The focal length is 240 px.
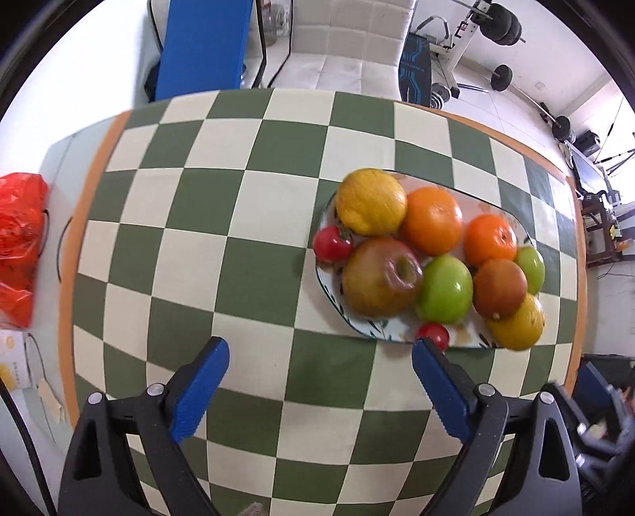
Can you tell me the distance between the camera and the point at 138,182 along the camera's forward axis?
9.18 inches

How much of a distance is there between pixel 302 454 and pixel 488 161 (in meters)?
0.441

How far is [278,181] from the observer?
0.786 feet

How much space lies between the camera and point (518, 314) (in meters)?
0.168

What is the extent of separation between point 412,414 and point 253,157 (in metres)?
0.331

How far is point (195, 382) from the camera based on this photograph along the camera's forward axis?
7.8cm

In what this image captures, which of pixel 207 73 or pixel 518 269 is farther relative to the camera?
pixel 207 73

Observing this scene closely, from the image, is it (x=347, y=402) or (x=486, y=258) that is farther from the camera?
(x=347, y=402)

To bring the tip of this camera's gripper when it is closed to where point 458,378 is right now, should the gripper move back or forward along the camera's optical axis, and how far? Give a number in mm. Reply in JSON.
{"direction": "back", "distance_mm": 54}

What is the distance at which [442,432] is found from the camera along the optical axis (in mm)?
213

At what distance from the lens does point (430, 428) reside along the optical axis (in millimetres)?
213

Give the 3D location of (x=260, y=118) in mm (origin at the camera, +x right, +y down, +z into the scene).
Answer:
(-71, -183, 249)

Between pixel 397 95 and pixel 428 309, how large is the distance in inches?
29.63

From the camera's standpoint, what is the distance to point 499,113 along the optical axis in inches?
46.56

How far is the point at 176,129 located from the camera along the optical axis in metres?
0.244

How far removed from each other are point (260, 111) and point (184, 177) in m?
0.123

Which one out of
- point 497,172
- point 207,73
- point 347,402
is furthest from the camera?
point 207,73

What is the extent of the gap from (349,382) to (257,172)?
235 millimetres

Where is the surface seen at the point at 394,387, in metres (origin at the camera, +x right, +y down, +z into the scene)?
(0.077, 0.120, 0.219)

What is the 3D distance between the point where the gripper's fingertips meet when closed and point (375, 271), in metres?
0.063

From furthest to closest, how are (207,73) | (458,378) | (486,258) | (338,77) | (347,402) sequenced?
(338,77) → (207,73) → (347,402) → (486,258) → (458,378)

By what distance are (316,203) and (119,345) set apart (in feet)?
0.943

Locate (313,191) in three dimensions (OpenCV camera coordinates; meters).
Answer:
(-0.006, -0.079, 0.240)

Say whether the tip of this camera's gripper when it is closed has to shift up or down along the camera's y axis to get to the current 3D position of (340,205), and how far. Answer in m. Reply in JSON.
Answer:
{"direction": "up", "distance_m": 0.084}

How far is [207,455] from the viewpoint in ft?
0.648

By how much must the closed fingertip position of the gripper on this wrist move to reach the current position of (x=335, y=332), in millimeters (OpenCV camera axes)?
(16, 25, 93)

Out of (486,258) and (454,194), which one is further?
(454,194)
